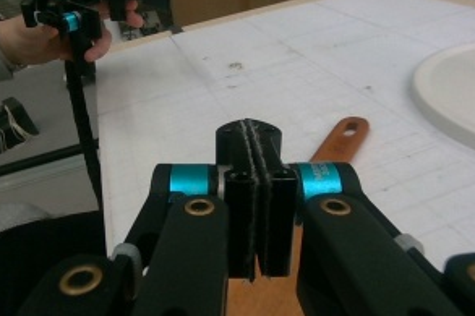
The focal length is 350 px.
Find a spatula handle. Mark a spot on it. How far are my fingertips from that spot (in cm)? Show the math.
Where the fingertips would meet: pixel (236, 157), depth ≈ 11.2 cm
Spatula handle: pixel (339, 138), depth ≈ 26.7 cm
Forward = object depth - fingertip depth = 26.7 - 11.2 = 15.5 cm
Right of the fingertips ≈ 9.0 cm
Down from the fingertips ≈ -0.6 cm
Straight-line distance = sqrt(forward^2 + right^2 + down^2) = sqrt(15.5^2 + 9.0^2 + (-0.6)^2) = 17.9 cm
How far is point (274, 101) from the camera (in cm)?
34.7
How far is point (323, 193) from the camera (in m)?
0.07
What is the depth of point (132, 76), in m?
0.45
